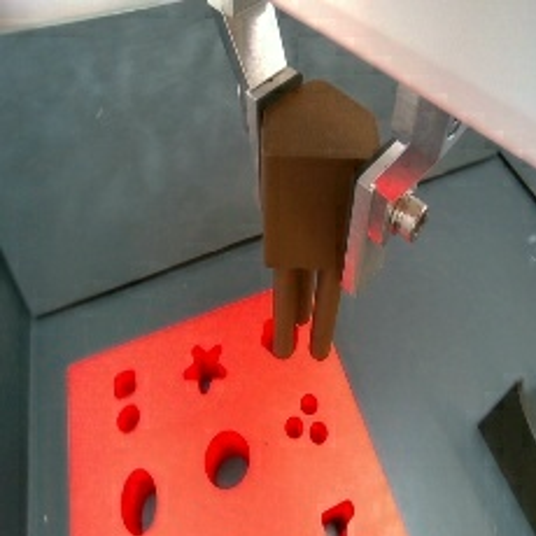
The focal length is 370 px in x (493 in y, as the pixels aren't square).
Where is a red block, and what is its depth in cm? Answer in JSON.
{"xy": [171, 420], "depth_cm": 30.0}
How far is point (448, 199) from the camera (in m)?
0.502
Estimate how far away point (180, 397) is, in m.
0.309
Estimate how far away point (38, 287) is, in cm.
38.9
